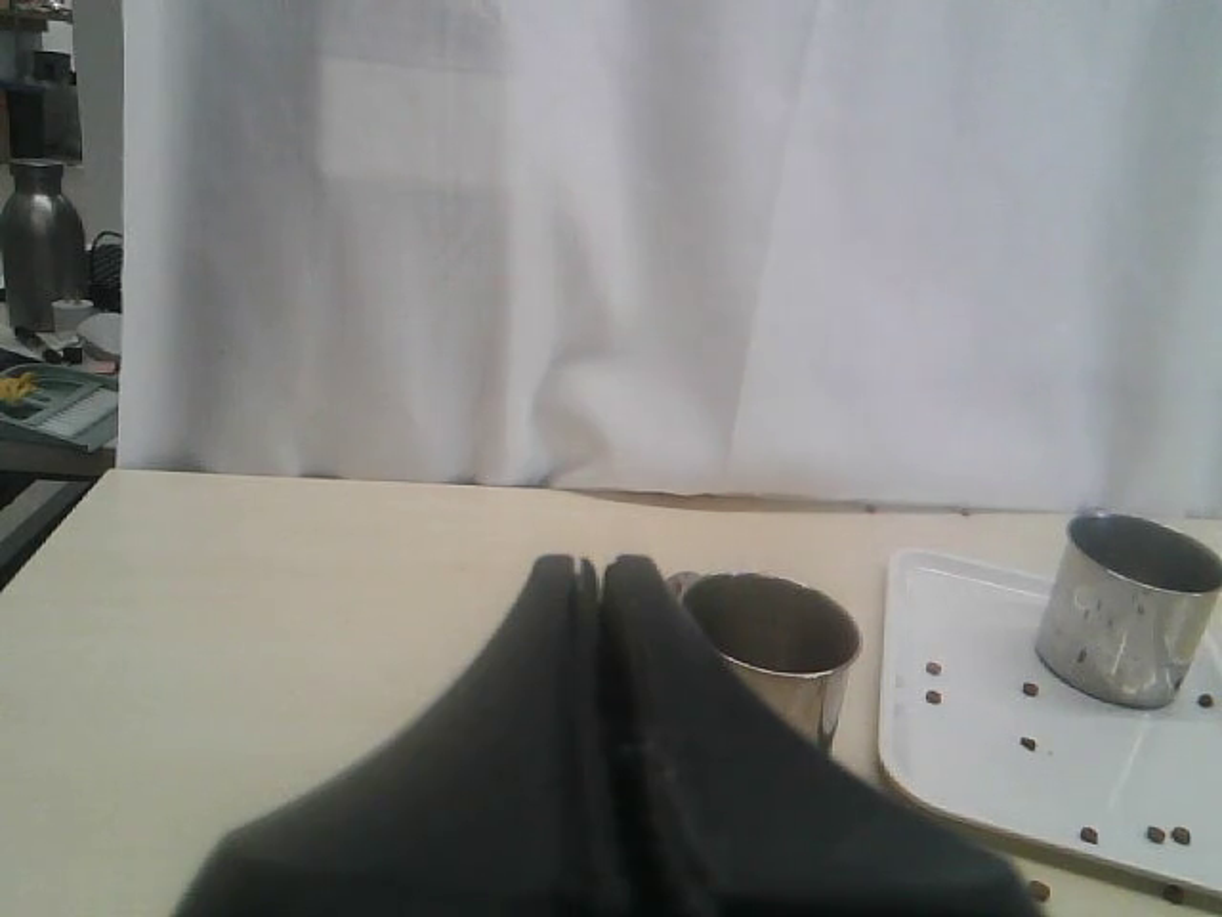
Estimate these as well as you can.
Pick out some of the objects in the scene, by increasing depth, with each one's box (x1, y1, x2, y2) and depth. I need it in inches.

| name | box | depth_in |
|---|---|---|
| metal cup | [670, 573, 861, 751] | 17.8 |
| white tray | [878, 552, 1222, 894] | 19.3 |
| metal cup | [1035, 514, 1222, 709] | 20.0 |
| white curtain | [120, 0, 1222, 514] | 26.6 |
| green tray | [0, 363, 118, 451] | 29.4 |
| metal bottle | [0, 159, 86, 331] | 37.0 |

